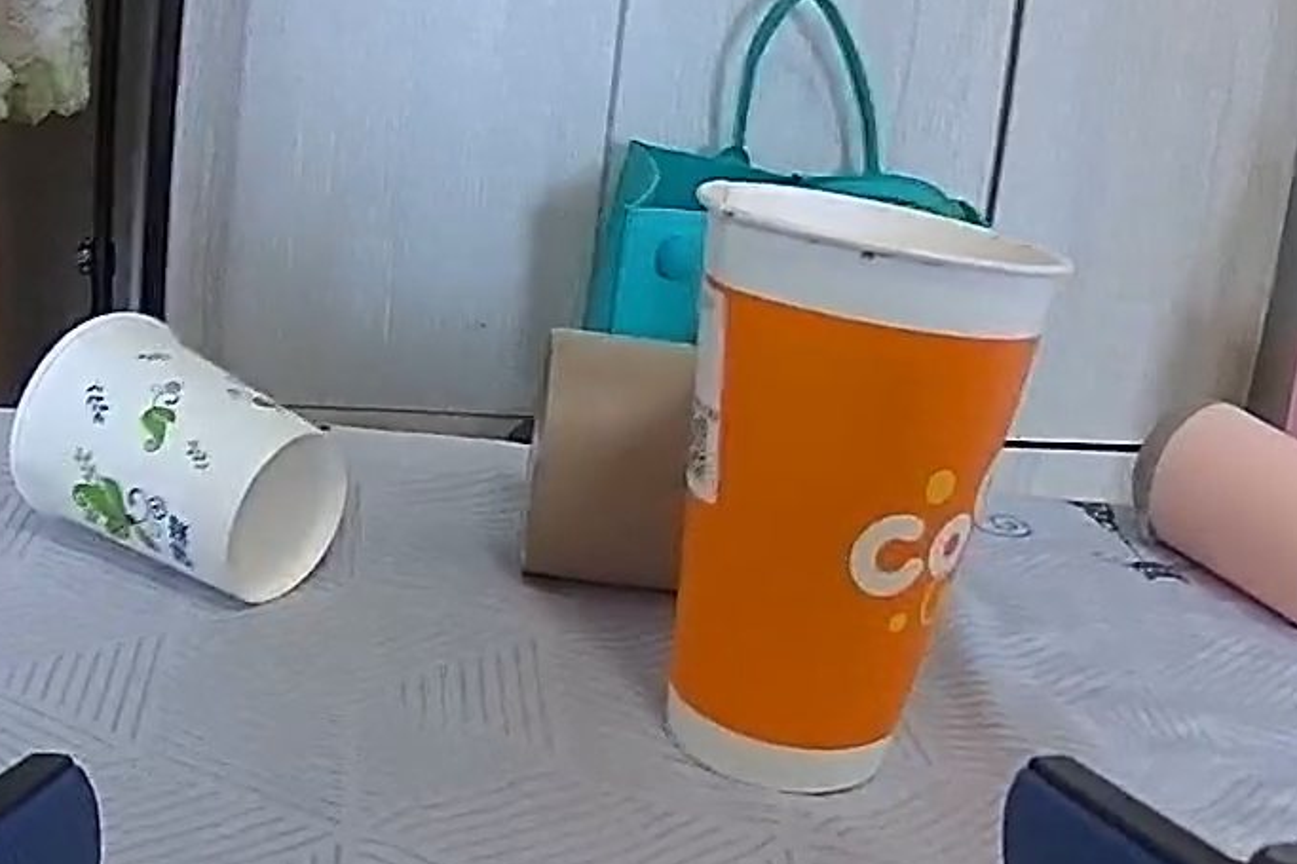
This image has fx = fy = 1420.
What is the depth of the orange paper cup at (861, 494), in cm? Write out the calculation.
Physical size ≈ 7.1 cm
Opposite edges: (685, 482), (984, 504)
Apparent size = sqrt((984 - 685)^2 + (504 - 482)^2) = 300 px
Distance = focal length * physical size / apparent size = 1420 * 7.1 / 300 = 33.6 cm
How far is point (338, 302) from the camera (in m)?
1.136
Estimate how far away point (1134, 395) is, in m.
1.308
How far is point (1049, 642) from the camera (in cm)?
43.9
